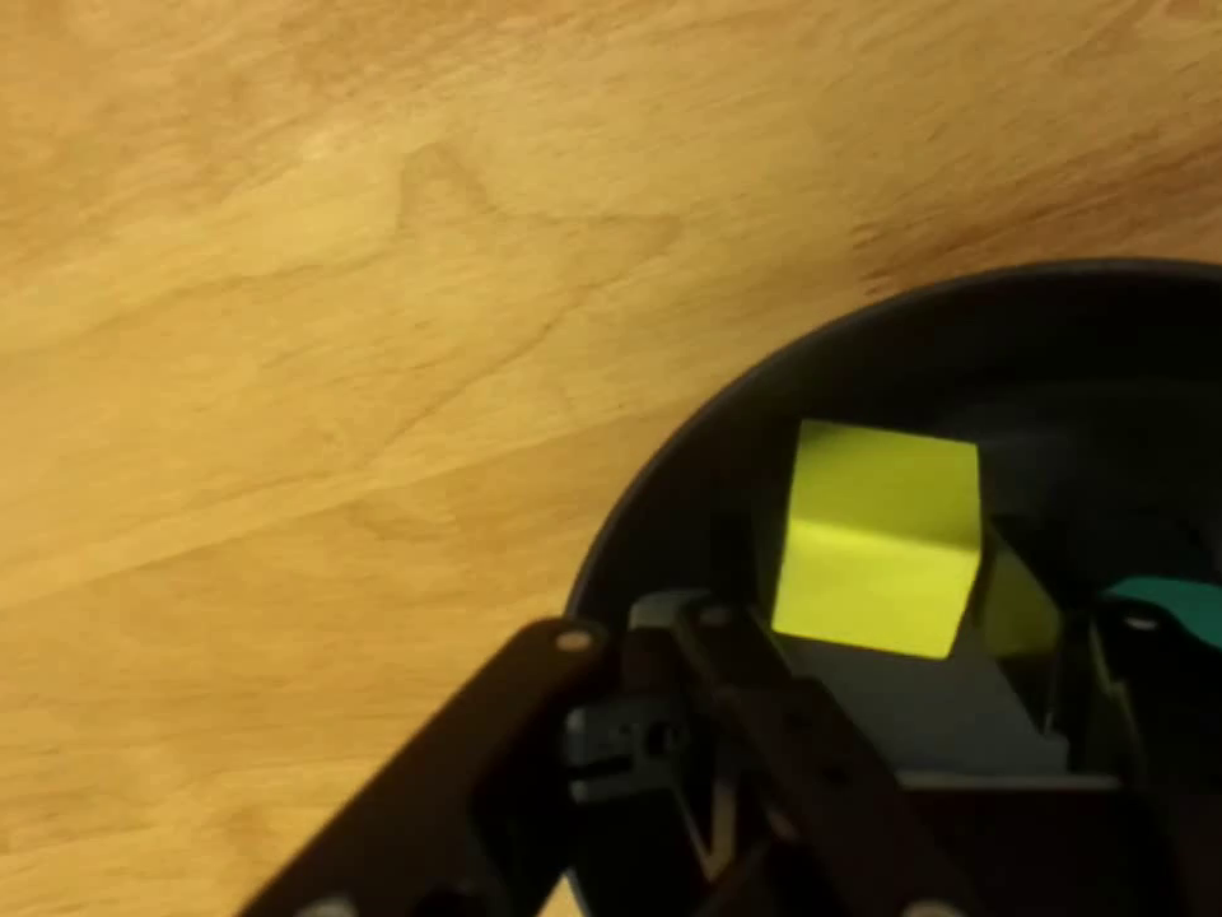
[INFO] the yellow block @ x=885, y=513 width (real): 3.2 cm
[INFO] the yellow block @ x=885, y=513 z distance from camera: 15.8 cm
